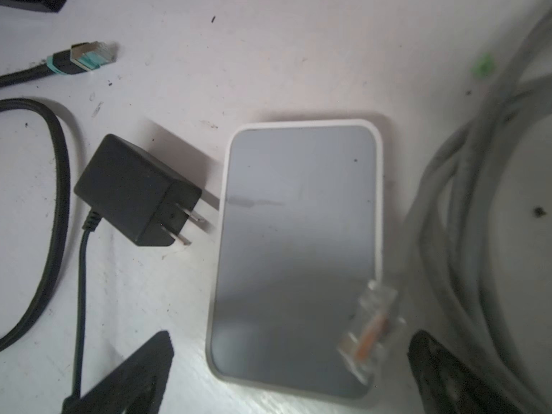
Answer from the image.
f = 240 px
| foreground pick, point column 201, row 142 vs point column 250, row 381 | point column 250, row 381 |
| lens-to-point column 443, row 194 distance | 10.5 cm |
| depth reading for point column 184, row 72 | 15.5 cm |
